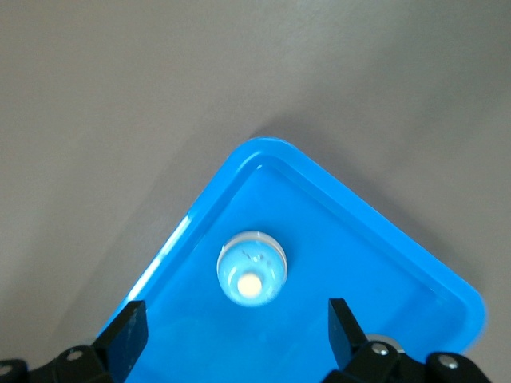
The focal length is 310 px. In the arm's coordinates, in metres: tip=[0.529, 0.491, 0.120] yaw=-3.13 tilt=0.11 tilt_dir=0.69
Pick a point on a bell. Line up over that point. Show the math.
Bell: at (253, 270)
Spot straight below the gripper: (253, 242)
Gap right in the image ≈ 0.002 m
Gap up in the image ≈ -0.018 m
Image right, in the arm's axes = (cos(yaw), sin(yaw)) = (cos(-3.13), sin(-3.13)) = (-1.000, -0.012)
Image up, in the arm's axes = (-sin(yaw), cos(yaw)) = (0.012, -1.000)
Move = gap right × image right + gap up × image up = 0.002 × (-1.000, -0.012) + (-0.018) × (0.012, -1.000) = (-0.002, 0.018) m
New position = tip + move = (0.529, 0.491) + (-0.002, 0.018) = (0.527, 0.509) m
Length of the move = √((-0.002)² + 0.018²) = 0.018 m
Lined up before the move (within 0.02 m)? 0.018 < 0.02, so yes
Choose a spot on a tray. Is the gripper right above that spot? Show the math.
Tray: at (359, 207)
Spot straight below the gripper: (253, 242)
Gap right in the image ≈ 0.086 m
Gap up in the image ≈ 0.031 m
Image right, in the arm's axes = (cos(yaw), sin(yaw)) = (cos(-3.13), sin(-3.13)) = (-1.000, -0.012)
Image up, in the arm's axes = (-sin(yaw), cos(yaw)) = (0.012, -1.000)
Move = gap right × image right + gap up × image up = 0.086 × (-1.000, -0.012) + 0.031 × (0.012, -1.000) = (-0.086, -0.032) m
New position = tip + move = (0.529, 0.491) + (-0.086, -0.032) = (0.443, 0.459) m
Length of the move = √((-0.086)² + (-0.032)²) = 0.092 m
Lined up (within 0.02 m)? 0.092 ≥ 0.02, so no
